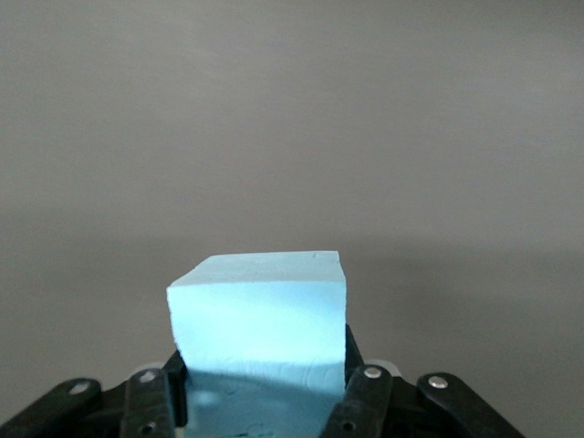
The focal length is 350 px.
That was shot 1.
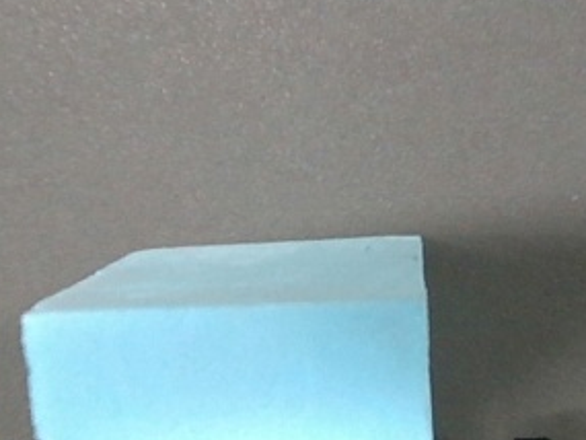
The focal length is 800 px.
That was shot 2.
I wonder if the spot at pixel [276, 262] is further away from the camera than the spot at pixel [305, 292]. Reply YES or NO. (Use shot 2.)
YES
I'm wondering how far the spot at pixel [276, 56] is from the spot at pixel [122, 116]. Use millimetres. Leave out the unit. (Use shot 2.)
36
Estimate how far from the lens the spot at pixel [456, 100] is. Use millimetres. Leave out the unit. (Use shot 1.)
372
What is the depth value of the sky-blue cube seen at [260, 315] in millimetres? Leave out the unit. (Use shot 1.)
121
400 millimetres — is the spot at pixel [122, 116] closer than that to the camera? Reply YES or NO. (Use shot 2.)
YES
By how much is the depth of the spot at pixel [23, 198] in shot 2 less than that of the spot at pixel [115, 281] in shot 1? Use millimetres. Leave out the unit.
253
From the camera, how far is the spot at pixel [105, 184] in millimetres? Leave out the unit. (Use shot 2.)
176
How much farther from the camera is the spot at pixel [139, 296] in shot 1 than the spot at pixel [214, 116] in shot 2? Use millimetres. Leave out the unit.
263
